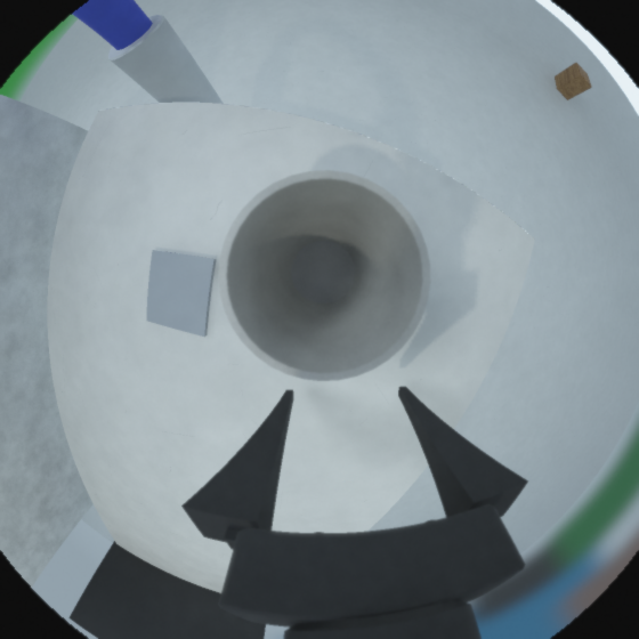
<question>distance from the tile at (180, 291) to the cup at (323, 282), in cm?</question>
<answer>11.0 cm</answer>
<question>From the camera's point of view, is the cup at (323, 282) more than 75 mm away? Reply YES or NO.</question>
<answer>YES</answer>
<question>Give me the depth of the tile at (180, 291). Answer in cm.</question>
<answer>16.7 cm</answer>
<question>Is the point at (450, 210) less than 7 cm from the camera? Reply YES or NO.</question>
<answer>NO</answer>
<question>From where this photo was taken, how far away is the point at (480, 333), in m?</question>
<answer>0.177 m</answer>
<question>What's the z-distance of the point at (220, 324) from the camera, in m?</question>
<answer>0.177 m</answer>
